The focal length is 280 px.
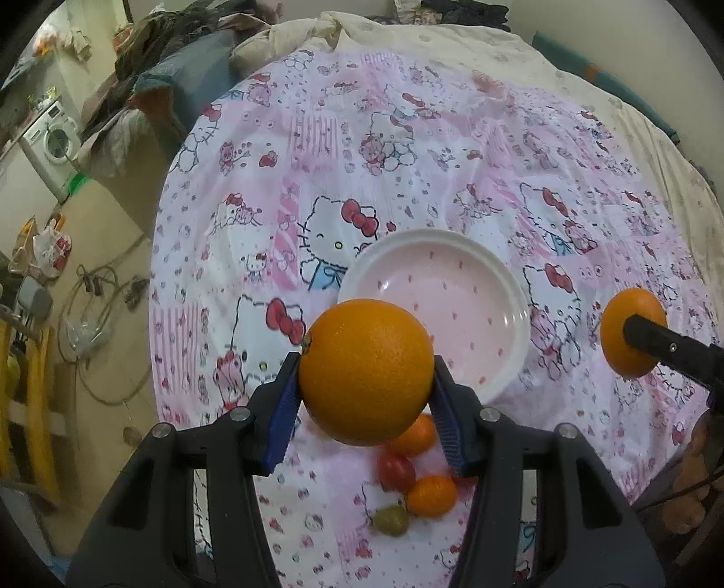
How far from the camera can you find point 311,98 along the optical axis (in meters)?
0.427

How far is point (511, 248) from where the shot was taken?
317mm

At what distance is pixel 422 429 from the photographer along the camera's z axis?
20.4cm

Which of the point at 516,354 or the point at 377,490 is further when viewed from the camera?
the point at 516,354

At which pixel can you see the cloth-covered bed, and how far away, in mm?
[453, 149], 410 mm

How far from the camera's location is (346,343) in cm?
9.6

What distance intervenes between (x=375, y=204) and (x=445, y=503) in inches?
13.19

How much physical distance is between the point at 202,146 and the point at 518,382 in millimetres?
485

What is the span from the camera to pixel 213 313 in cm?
25.7

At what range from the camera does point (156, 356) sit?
0.252 m

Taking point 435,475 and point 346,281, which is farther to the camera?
point 346,281

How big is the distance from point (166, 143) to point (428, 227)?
406 millimetres

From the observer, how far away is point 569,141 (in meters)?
0.445

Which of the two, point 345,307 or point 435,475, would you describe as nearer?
point 345,307

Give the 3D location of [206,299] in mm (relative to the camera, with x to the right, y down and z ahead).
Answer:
(-170, 10, 267)

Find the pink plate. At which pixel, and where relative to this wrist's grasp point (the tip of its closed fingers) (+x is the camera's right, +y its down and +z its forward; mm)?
(507,290), offset (161, -35, 152)

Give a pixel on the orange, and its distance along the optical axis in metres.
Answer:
(365, 371), 0.091 metres

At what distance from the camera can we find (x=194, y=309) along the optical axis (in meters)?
0.271

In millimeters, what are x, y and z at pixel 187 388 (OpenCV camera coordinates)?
(-188, 105, 242)

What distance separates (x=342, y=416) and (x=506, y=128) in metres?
0.567
